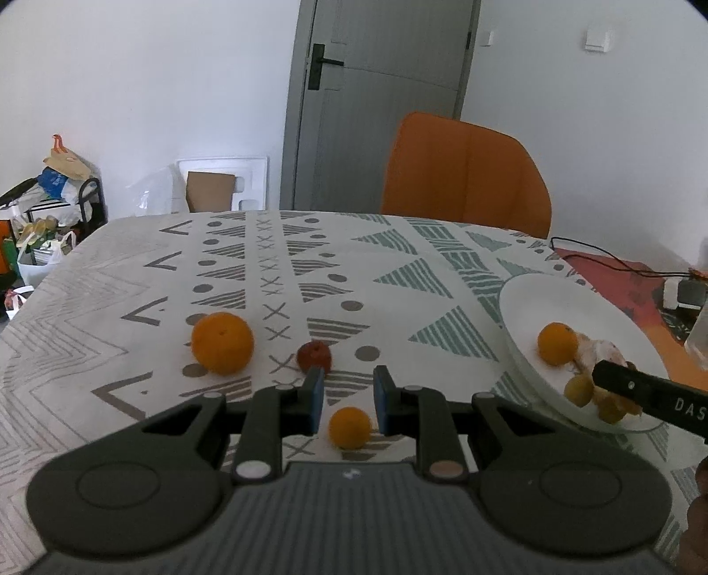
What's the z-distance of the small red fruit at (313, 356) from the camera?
21.1 cm, roughly.
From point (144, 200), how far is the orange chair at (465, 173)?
Just about 133.6 cm.
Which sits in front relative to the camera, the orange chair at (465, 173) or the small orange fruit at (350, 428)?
The small orange fruit is nearer.
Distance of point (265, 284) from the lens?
28.8 cm from the camera.
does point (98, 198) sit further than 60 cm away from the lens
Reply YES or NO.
YES
